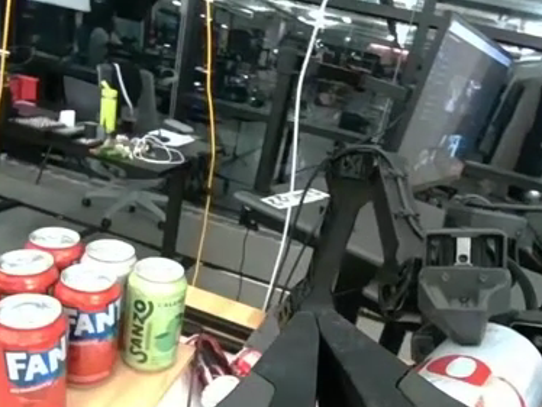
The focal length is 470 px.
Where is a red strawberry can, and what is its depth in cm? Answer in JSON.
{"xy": [86, 293], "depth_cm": 45.7}
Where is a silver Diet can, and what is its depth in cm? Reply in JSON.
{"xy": [492, 374], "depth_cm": 24.7}
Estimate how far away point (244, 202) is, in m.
1.233
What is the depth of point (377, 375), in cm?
7.2
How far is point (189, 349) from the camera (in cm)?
60.4
